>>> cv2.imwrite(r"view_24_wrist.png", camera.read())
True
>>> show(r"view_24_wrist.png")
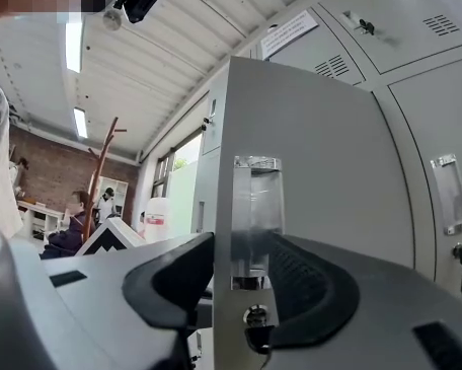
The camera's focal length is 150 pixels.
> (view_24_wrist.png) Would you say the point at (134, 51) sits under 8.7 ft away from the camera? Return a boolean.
True
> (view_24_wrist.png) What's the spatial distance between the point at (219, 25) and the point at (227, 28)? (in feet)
0.3
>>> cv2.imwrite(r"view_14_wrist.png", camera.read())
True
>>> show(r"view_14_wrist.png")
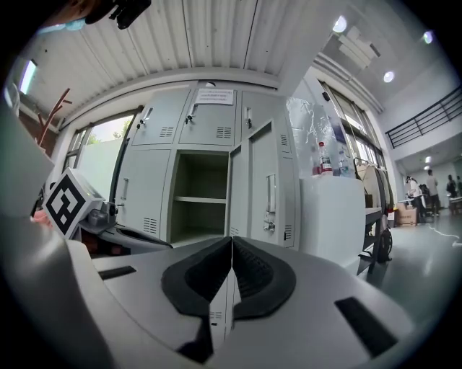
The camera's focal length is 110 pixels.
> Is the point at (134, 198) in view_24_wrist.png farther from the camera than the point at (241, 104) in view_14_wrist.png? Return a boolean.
True
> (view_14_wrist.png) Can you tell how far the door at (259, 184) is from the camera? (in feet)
1.0
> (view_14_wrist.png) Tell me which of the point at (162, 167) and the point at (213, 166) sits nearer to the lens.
point at (162, 167)
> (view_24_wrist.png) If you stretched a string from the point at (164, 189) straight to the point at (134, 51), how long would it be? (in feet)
8.6
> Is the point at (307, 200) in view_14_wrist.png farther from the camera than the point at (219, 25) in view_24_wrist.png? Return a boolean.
False
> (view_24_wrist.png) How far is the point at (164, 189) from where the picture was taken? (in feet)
10.6
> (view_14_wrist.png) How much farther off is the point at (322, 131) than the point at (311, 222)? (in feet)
0.6
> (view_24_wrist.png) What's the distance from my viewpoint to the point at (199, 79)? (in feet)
5.8
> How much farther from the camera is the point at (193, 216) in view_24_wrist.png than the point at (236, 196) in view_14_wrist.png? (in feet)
0.5
